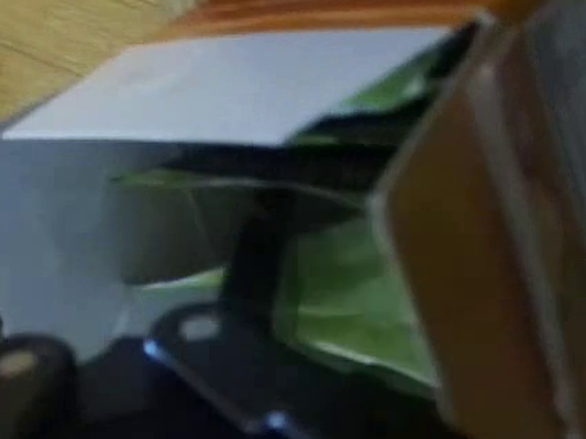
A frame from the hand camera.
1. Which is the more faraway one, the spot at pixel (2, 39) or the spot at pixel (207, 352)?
The spot at pixel (2, 39).
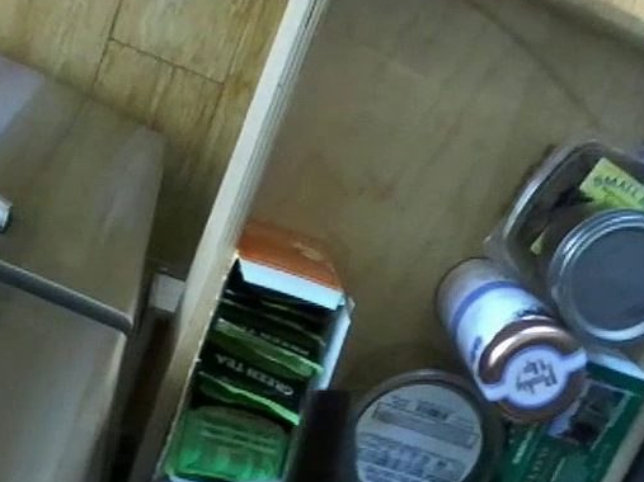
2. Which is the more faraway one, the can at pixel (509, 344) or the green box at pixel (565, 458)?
The green box.
